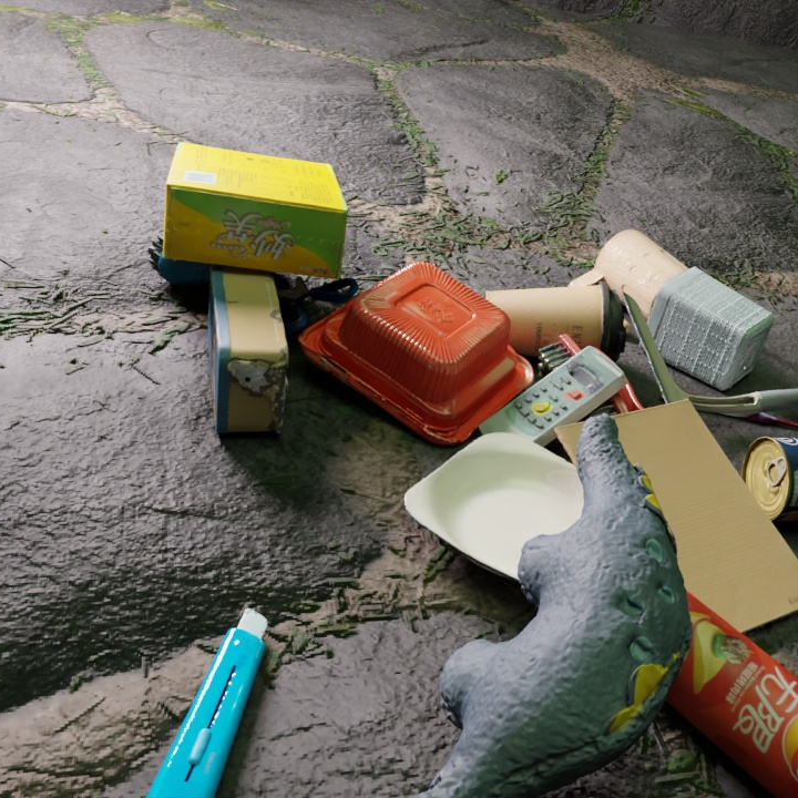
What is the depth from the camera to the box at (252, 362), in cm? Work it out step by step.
Edges: (244, 270), (252, 433)
True size across the line of sight ≈ 14.2 cm
Size in pixels = √((252 − 244)² + (433 − 270)²) = 163 px
Focal length ≈ 1020 px
Depth = focal length × true size ÷ size in pixels = 1020 × 14.2 ÷ 163 = 88.9 cm
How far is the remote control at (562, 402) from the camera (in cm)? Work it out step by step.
Edges: (483, 433), (599, 350)
True size across the line of sight ≈ 12.9 cm
Size in pixels = √((599 − 483)² + (433 − 350)²) = 143 px
Depth = focal length × true size ÷ size in pixels = 1020 × 12.9 ÷ 143 = 92.0 cm
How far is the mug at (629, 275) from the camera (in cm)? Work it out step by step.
Edges: (568, 284), (686, 268)
True size across the line of sight ≈ 14.0 cm
Size in pixels = √((686 − 568)² + (284 − 268)²) = 119 px
Depth = focal length × true size ÷ size in pixels = 1020 × 14.0 ÷ 119 = 120.0 cm
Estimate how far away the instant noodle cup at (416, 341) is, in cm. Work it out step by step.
Edges: (352, 299), (507, 404)
True size across the line of sight ≈ 17.4 cm
Size in pixels = √((507 − 352)² + (404 − 299)²) = 187 px
Depth = focal length × true size ÷ size in pixels = 1020 × 17.4 ÷ 187 = 94.9 cm
